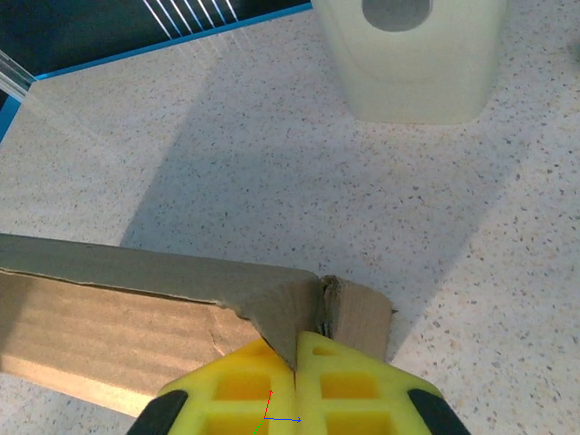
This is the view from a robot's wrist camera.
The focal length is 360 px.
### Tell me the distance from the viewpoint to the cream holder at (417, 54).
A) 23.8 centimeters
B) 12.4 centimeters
A

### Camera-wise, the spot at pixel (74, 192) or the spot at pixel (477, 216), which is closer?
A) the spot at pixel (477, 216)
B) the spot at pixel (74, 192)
A

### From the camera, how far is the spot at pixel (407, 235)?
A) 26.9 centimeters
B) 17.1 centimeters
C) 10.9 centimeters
A

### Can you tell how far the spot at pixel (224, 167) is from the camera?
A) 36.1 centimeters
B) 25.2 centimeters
A

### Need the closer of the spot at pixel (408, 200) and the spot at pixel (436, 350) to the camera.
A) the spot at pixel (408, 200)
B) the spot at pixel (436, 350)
B

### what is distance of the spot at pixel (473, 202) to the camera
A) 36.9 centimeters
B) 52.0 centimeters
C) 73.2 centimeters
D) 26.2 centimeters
D

